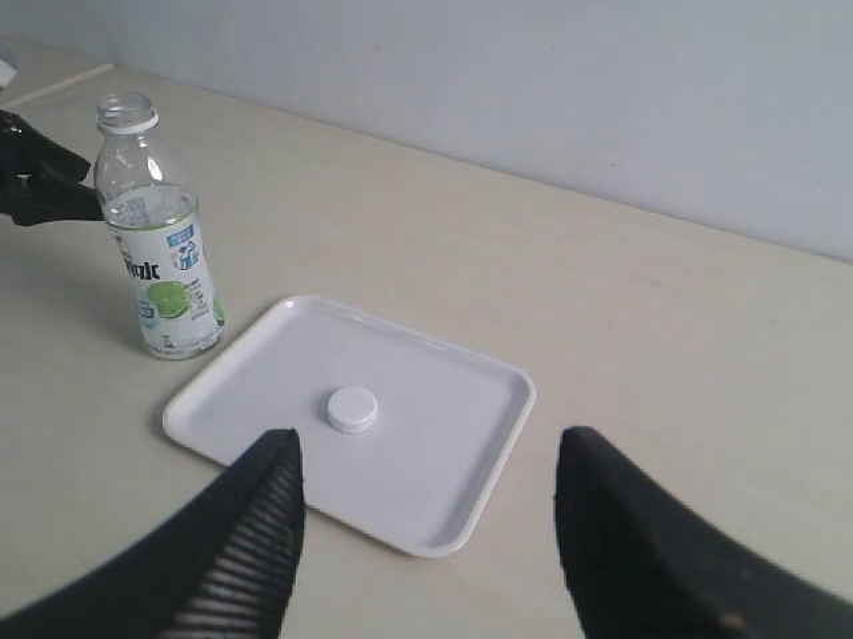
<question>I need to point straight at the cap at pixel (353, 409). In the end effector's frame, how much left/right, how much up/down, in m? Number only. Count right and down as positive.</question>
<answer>(-0.055, 0.197)</answer>
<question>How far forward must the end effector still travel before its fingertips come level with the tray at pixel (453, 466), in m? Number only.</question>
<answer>0.327</answer>
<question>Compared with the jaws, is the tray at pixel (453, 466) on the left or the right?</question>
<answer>right</answer>
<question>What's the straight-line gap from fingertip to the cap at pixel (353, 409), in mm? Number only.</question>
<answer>416</answer>
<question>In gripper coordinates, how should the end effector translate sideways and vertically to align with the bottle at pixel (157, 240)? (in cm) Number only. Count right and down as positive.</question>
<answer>(-19.5, 5.9)</answer>
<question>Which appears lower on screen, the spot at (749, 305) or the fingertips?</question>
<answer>the fingertips</answer>
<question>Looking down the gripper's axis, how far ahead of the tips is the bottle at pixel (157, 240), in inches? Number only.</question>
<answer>14.7</answer>
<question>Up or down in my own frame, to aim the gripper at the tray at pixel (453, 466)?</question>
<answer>down</answer>
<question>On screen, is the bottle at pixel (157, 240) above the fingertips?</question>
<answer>yes</answer>
